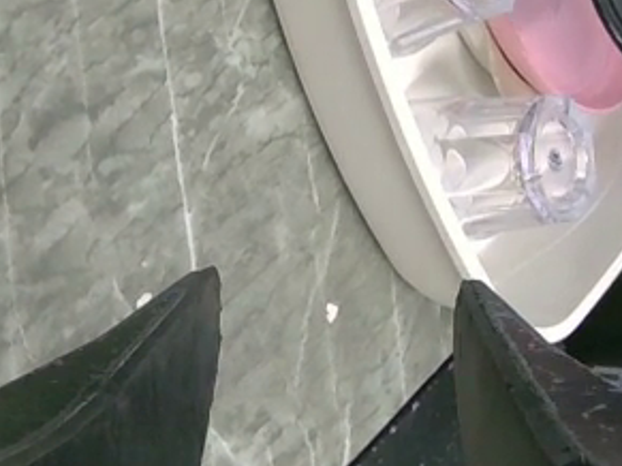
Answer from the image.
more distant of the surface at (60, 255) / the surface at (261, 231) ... The surface at (261, 231)
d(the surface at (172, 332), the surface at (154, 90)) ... 0.254 m
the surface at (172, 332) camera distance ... 0.117 m
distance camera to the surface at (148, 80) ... 0.354 m
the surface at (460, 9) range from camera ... 0.359 m
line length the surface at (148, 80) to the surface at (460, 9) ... 0.138 m
